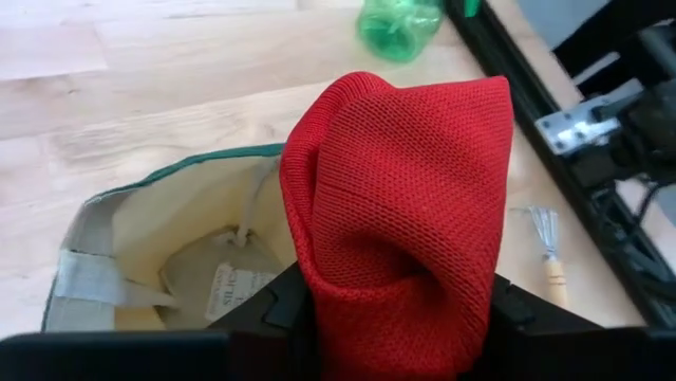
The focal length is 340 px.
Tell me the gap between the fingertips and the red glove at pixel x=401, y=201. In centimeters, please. 4.7 cm
